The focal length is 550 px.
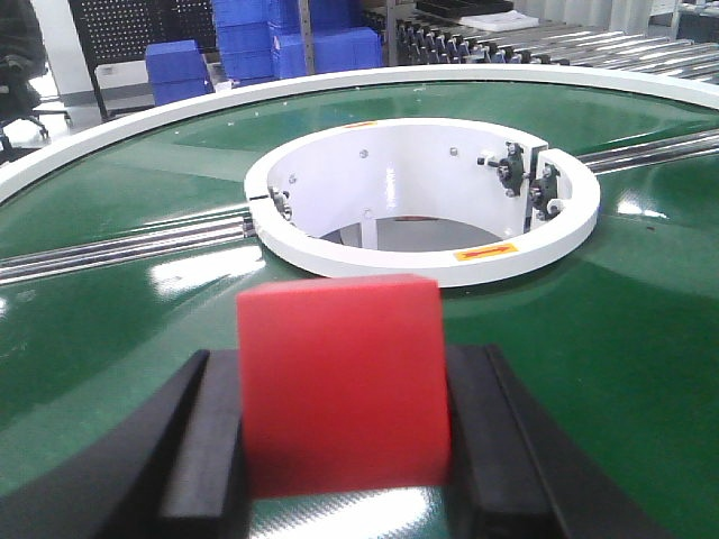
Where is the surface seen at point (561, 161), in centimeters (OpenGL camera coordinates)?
(37.5, 14.7, -97.0)

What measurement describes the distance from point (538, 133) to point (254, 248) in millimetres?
716

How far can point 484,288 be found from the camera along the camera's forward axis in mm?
720

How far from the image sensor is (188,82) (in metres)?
3.583

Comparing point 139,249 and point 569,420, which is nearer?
point 569,420

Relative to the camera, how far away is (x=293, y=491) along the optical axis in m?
0.102

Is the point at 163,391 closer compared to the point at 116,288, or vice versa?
the point at 163,391

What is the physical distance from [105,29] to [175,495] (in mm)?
4557

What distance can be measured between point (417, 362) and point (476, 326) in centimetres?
58.0

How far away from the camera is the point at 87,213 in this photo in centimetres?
102.5

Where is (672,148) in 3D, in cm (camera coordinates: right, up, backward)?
(62.9, 18.6, -107.6)

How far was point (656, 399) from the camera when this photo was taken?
53.7 cm

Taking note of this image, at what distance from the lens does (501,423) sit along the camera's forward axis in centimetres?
9.3

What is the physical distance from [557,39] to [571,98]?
98.5 cm

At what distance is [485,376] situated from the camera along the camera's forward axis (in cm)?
10.4

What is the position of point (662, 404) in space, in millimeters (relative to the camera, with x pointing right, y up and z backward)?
(300, -151, -529)

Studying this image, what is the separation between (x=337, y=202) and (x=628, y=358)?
2.513 ft

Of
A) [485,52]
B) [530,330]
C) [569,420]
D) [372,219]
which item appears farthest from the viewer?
[485,52]

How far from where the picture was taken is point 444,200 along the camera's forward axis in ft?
4.142

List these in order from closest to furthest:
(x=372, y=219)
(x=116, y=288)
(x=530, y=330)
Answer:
(x=530, y=330) → (x=116, y=288) → (x=372, y=219)

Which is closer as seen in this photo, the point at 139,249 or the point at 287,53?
the point at 139,249

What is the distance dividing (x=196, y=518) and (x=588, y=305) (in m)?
0.669

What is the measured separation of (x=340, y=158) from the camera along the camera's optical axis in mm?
1231
